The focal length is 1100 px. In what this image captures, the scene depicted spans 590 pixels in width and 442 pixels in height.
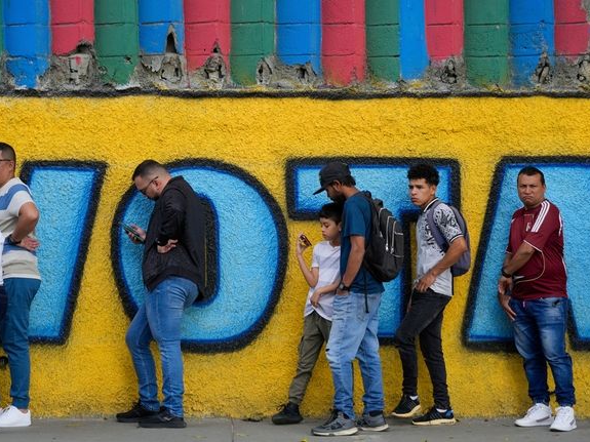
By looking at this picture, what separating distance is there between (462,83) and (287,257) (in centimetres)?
183

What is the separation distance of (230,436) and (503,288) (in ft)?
7.31

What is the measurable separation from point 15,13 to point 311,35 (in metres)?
2.19

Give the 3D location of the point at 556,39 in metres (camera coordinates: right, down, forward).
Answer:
(1.94, -1.35, 8.15)

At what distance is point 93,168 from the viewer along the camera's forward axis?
8.03 metres

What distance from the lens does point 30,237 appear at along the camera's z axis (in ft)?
25.4

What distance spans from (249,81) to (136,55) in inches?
33.6

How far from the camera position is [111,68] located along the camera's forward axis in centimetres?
809

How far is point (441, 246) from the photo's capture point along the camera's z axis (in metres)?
7.67

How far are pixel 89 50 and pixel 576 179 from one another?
3.70 m

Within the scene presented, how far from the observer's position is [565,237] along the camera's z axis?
803cm

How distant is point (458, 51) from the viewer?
811cm

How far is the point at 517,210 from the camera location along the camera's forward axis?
25.9ft

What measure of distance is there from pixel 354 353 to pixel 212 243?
142cm

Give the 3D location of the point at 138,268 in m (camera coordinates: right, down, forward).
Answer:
(-1.15, 0.35, 8.03)

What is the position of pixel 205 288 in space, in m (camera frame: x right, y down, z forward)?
(-0.65, 0.50, 8.01)

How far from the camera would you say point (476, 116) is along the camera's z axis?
26.5 ft

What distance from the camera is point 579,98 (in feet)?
26.5
